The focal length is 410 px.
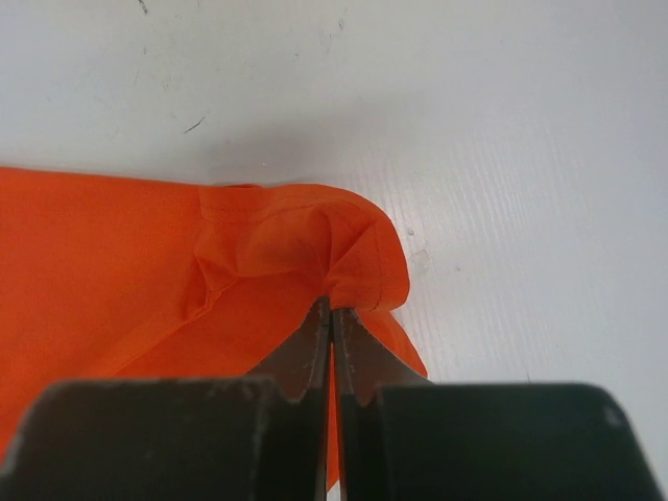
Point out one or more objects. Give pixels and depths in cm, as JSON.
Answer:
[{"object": "shirt", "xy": [104, 270], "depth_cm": 21.7}]

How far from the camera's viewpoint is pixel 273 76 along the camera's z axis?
0.774 feet

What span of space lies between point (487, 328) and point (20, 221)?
0.26 metres

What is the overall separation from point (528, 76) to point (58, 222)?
273 millimetres

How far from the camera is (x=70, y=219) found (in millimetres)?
217

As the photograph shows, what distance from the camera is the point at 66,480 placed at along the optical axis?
31 millimetres

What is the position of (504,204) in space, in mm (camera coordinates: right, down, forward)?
(98, -24, 237)

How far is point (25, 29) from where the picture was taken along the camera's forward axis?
0.23 metres

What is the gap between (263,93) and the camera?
23.6 centimetres

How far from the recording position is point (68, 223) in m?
0.22

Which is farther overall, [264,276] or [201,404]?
[264,276]

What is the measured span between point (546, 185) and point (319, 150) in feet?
0.43

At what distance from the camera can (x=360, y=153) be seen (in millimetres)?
237

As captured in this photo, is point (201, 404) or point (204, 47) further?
point (204, 47)

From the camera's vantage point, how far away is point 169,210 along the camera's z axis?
0.22 metres

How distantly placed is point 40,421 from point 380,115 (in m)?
0.23

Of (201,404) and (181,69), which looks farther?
(181,69)

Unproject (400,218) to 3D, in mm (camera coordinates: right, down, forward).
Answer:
(37, -16, 235)
